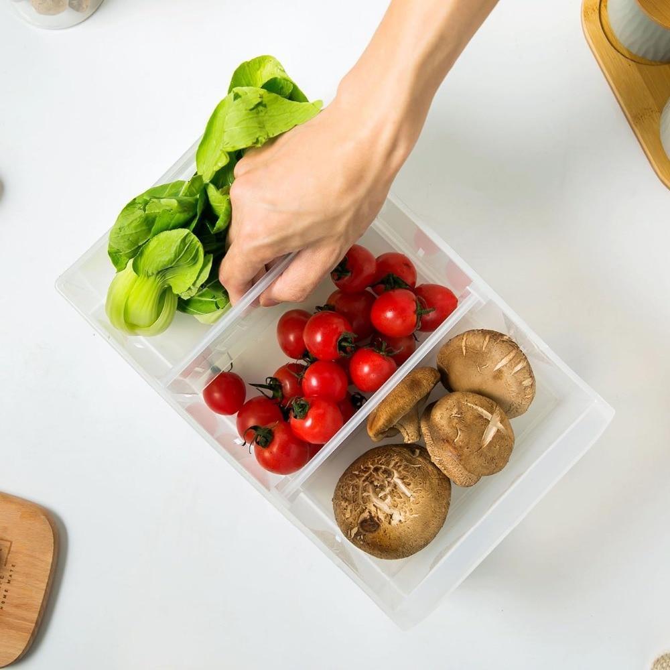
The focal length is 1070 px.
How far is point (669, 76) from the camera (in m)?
0.649
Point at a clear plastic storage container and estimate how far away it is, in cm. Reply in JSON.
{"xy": [314, 484], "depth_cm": 61.5}
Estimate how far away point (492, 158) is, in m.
0.648
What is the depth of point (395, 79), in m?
0.489
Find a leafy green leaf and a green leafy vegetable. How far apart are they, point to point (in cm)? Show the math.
Leafy green leaf: at (248, 124), depth ≈ 53.6 cm
Green leafy vegetable: at (197, 208), depth ≈ 56.0 cm
Gap in the image plane ≈ 4.8 cm
Depth gap = 56.0 − 53.6 = 2.4 cm
Distance = √(gap in the image plane² + depth gap²) = √(4.8² + 2.4²) = 5.4 cm
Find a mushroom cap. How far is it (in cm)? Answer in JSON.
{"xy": [392, 500], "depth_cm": 57.4}
